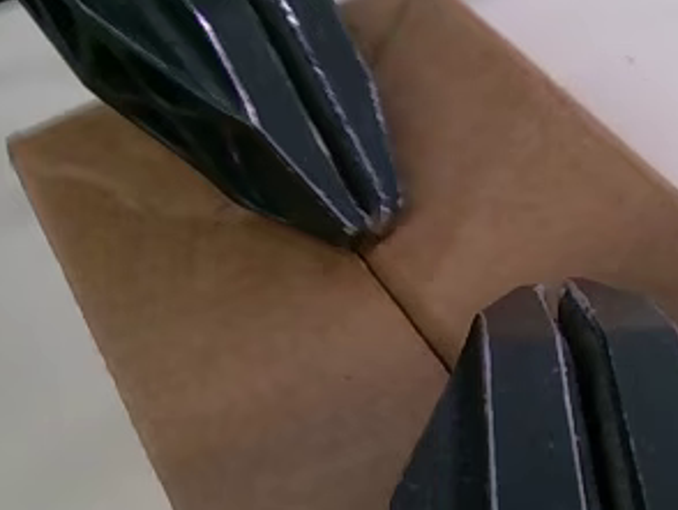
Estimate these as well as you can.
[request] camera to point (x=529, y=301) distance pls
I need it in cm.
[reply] Looks like 9.0cm.
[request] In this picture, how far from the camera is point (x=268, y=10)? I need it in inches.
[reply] I'd estimate 4.4in.
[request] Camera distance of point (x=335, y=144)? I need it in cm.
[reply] Looks like 11.1cm.
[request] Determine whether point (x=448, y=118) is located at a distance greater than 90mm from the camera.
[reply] yes
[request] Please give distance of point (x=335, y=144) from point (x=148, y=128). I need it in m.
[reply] 0.025m
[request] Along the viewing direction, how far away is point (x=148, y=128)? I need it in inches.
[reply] Somewhere near 4.7in.
